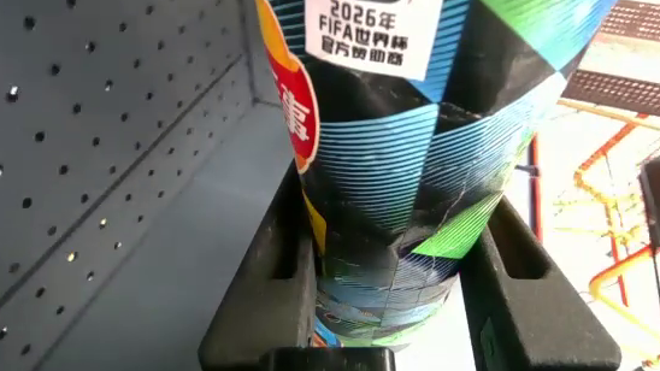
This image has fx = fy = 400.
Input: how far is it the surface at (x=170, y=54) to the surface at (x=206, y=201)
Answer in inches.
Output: Around 4.7 inches.
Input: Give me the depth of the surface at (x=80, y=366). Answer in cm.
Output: Depth: 24.7 centimeters.
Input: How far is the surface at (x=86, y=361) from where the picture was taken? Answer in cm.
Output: Looks like 25.0 centimeters.
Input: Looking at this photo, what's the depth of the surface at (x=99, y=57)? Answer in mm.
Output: Depth: 231 millimeters.
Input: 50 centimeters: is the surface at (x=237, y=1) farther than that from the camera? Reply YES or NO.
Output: NO
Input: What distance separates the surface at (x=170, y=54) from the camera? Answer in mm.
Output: 288 millimeters.
